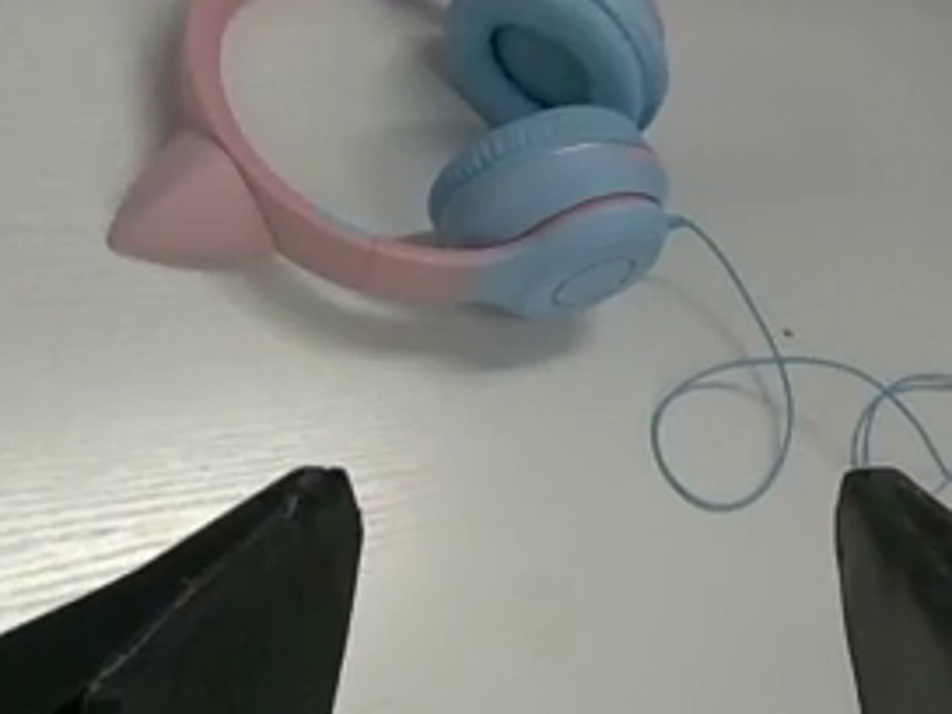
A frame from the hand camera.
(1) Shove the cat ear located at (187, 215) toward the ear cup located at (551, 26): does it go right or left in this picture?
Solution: Right.
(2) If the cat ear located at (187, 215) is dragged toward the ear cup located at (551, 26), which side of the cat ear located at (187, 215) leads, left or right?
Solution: Right.
